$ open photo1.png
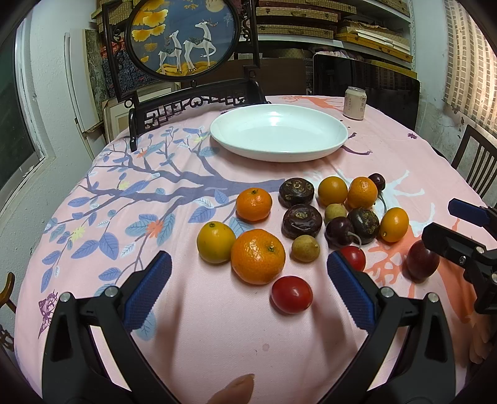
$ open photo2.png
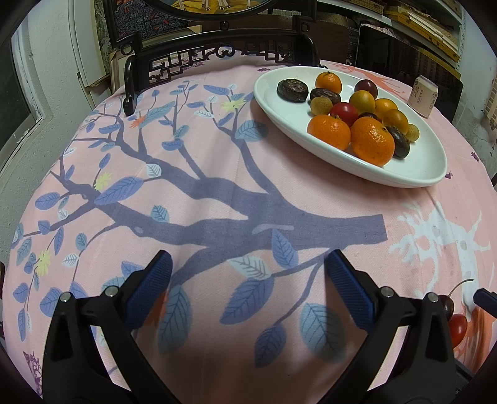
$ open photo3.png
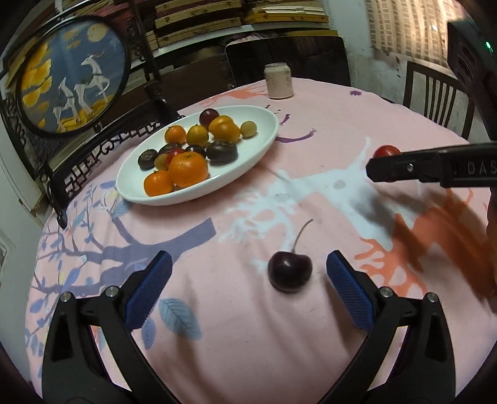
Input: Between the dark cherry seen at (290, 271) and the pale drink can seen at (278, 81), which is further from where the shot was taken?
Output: the pale drink can
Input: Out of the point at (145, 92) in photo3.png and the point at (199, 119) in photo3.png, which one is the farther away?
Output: the point at (145, 92) in photo3.png
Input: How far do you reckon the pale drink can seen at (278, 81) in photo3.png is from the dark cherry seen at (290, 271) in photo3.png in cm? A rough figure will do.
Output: 43 centimetres
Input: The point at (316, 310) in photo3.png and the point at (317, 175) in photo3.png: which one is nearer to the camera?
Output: the point at (316, 310) in photo3.png
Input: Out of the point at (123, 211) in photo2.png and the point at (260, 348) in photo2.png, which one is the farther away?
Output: the point at (123, 211) in photo2.png
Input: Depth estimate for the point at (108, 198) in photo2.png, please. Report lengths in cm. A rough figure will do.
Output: 14 centimetres
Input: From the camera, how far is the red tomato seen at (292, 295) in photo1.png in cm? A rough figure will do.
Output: 12 centimetres
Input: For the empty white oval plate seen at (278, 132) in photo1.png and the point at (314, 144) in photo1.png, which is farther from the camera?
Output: the empty white oval plate seen at (278, 132) in photo1.png
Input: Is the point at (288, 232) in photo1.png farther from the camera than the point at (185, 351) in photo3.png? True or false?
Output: true
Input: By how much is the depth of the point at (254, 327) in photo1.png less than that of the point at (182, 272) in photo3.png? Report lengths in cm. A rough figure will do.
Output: 3 centimetres
